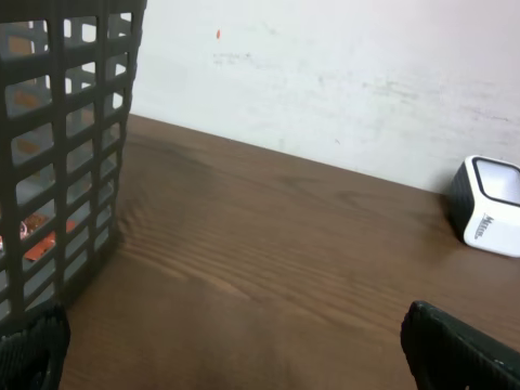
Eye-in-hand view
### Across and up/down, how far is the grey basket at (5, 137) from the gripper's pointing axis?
Left: 9.3 centimeters, then up: 3.1 centimeters

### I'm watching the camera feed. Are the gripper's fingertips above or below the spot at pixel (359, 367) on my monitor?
Above

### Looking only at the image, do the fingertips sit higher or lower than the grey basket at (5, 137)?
Lower

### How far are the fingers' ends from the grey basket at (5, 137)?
About 11.9 centimeters

